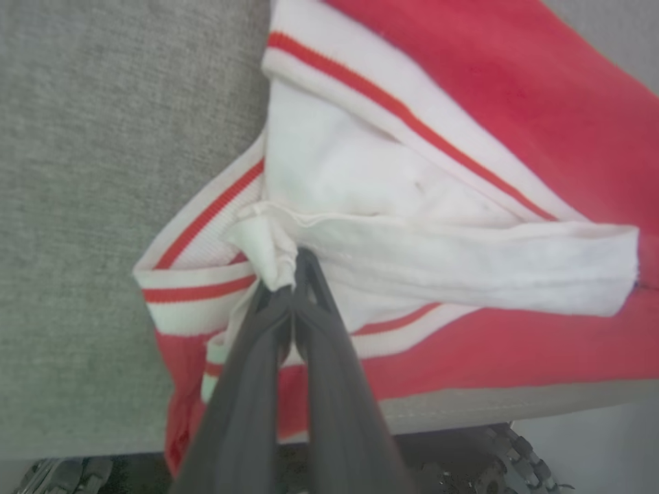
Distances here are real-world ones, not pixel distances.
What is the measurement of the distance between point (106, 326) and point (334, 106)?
0.296ft

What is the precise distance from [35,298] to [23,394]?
0.027 meters

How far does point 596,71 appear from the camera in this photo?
15.6cm

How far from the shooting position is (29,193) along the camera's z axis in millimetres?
73

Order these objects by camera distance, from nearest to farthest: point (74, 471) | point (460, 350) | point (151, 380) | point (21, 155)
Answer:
point (21, 155) → point (151, 380) → point (460, 350) → point (74, 471)

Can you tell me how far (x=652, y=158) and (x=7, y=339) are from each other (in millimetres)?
293

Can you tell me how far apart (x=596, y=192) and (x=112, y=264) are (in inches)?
8.63

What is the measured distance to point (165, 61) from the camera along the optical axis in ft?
0.270

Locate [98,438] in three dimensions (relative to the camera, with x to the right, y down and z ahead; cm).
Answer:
(-6.7, 5.6, 9.4)

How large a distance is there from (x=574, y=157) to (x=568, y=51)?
4.8 cm

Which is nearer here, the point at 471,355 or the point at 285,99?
the point at 285,99

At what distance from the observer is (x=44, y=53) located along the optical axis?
0.230 ft

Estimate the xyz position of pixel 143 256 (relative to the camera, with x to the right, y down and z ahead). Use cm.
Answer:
(-5.0, 0.3, 8.8)

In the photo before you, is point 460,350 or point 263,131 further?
point 460,350

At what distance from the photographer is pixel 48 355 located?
0.082 m

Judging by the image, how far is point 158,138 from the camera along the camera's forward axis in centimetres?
8.4

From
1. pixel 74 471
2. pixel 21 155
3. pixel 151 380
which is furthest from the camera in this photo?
pixel 74 471

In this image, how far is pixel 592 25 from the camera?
0.556ft

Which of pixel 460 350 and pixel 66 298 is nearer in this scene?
pixel 66 298

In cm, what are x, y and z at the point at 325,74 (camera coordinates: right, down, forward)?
(-0.1, -5.0, 9.6)

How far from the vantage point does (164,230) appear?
9.0 cm

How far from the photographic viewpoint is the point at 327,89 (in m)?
0.097
